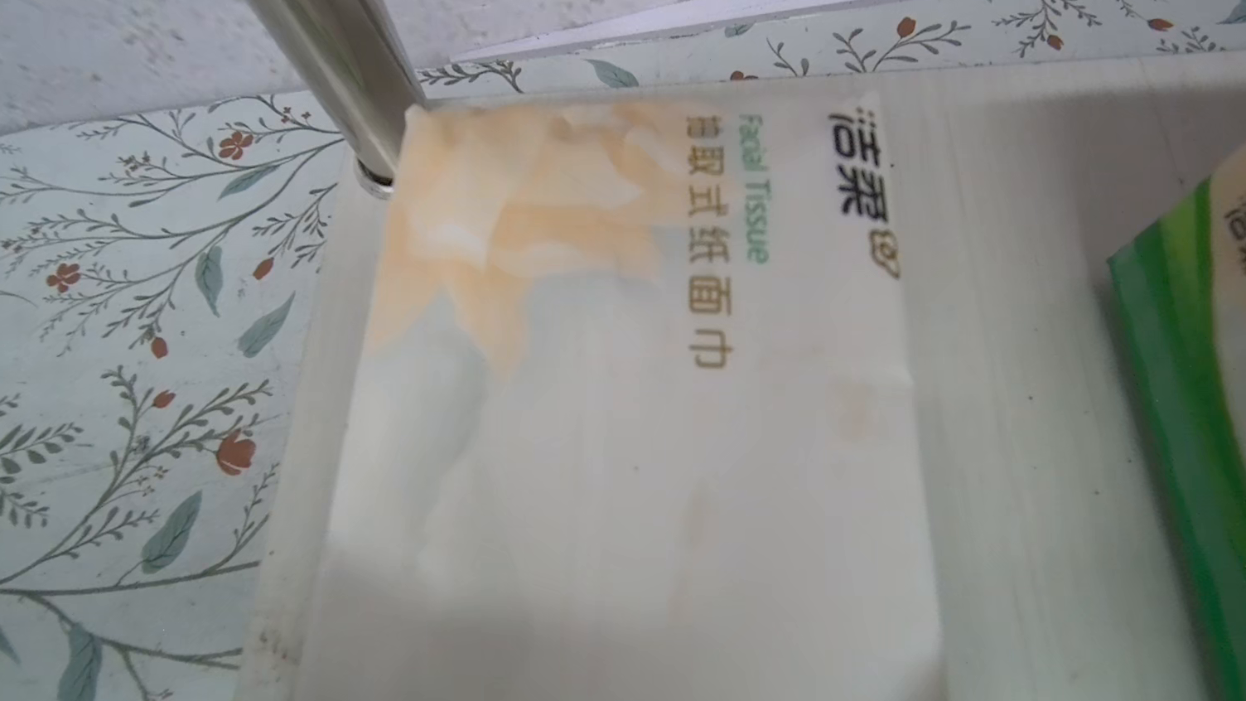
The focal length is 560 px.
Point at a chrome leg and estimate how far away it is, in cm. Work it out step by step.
Position in the image: (326, 45)
Endpoints: (292, 65), (385, 5)
Size in the image = √((385 - 292)² + (65 - 5)²) = 111 px
Physical size ≈ 2.6 cm
Depth = focal length · physical size / size in the image = 560 · 2.6 / 111 = 13.1 cm
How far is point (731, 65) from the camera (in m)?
0.241
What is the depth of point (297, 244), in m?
0.235
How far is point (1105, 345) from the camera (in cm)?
12.3
